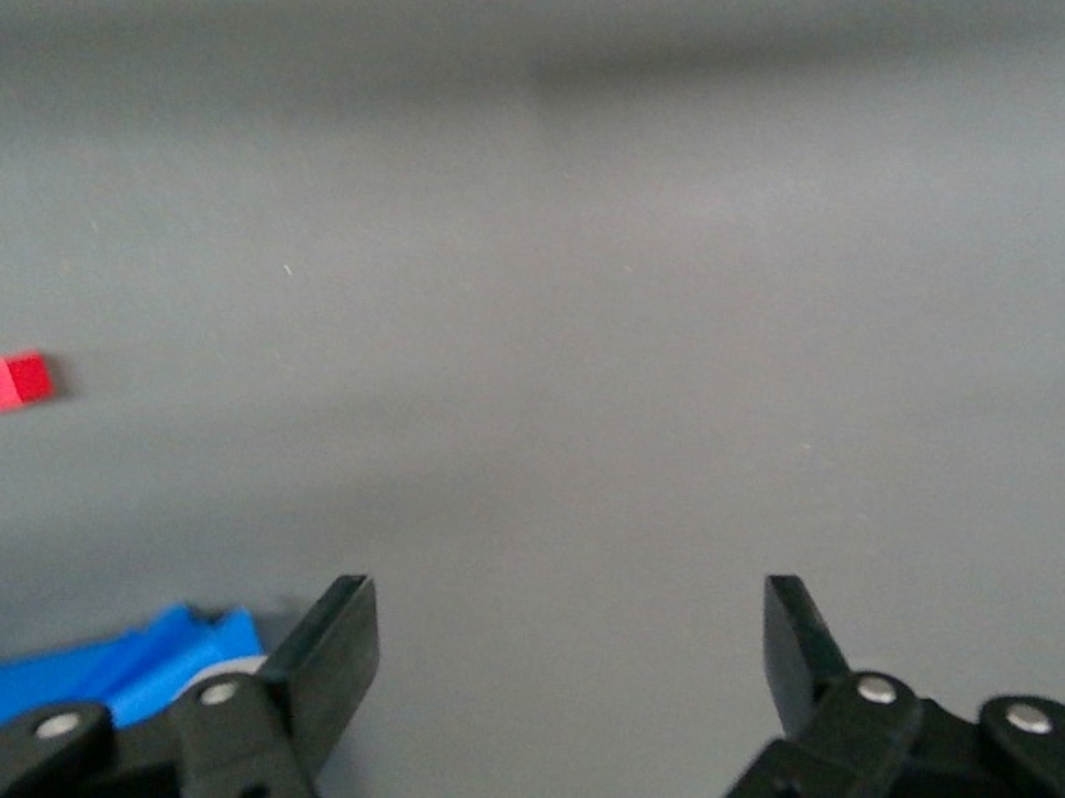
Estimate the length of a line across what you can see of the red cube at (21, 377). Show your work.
True span: about 3.9 cm
Edge pixels: (17, 356), (28, 404)
Span in the image = sqrt((28 - 17)^2 + (404 - 356)^2) = 49 px
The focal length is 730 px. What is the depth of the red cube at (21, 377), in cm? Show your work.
Depth = focal length * true span / span in the image = 730 * 3.9 / 49 = 58.1 cm
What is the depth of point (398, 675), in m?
0.65
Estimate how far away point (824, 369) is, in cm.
62.0
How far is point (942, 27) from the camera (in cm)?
57.4
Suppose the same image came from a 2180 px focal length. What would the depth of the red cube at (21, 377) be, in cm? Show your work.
Depth = focal length * true span / span in the image = 2180 * 3.9 / 49 = 173.5 cm
